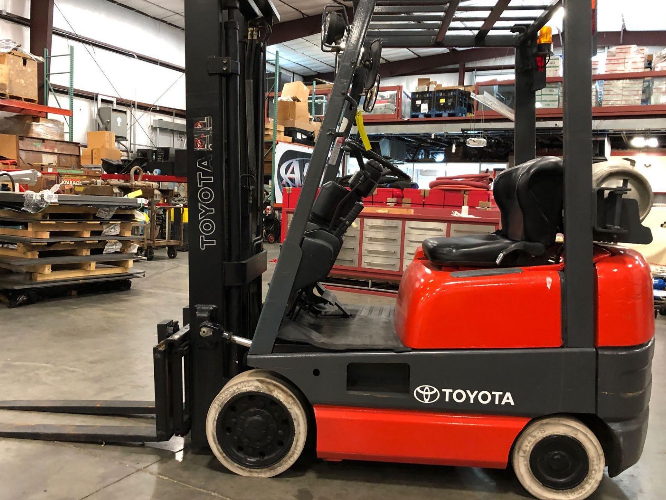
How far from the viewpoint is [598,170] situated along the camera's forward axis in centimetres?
242

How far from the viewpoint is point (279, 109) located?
45.5 ft

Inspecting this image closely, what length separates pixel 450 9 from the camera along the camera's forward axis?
8.67ft

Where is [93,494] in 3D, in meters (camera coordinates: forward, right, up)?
(2.34, -1.11, -1.13)

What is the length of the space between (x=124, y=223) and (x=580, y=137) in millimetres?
6709

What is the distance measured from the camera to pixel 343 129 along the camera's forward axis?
7.75 feet

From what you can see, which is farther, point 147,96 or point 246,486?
point 147,96

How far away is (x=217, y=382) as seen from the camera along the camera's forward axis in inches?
106

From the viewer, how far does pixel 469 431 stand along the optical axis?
7.65 ft

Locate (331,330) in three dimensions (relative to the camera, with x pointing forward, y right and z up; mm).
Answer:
(2796, -9, -442)

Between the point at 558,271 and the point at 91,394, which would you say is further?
the point at 91,394

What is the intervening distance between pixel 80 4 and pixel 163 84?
3850 mm

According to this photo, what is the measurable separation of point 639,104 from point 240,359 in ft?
41.3

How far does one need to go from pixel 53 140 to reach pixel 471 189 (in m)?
10.0

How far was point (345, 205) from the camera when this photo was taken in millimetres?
2969

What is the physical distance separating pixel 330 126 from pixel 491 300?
3.52 ft

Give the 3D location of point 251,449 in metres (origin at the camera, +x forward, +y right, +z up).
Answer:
(2.51, -0.41, -0.99)

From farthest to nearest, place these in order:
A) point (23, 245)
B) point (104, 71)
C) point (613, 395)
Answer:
1. point (104, 71)
2. point (23, 245)
3. point (613, 395)

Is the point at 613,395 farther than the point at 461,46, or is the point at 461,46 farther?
the point at 461,46

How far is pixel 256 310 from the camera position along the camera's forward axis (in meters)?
3.05

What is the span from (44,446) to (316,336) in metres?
1.65

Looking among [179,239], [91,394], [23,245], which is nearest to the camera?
[91,394]

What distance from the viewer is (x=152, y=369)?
4159 millimetres
